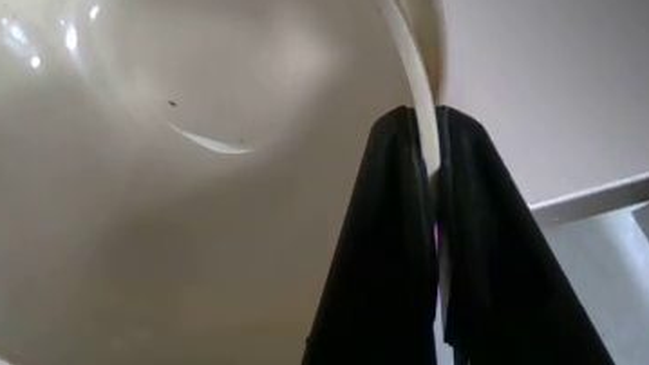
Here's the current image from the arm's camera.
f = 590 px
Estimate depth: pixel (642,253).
567 millimeters
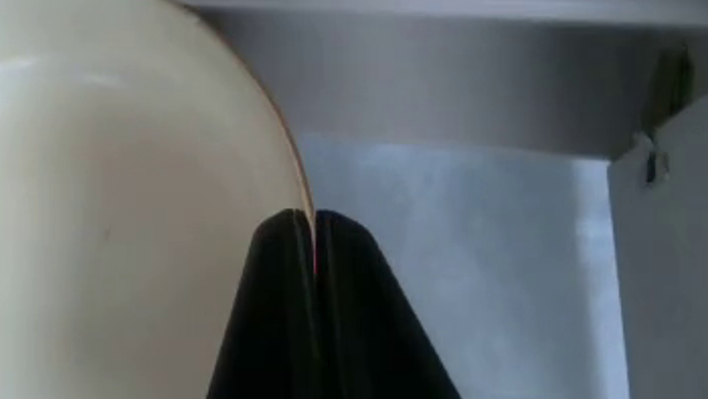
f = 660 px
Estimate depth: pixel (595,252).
760 millimeters
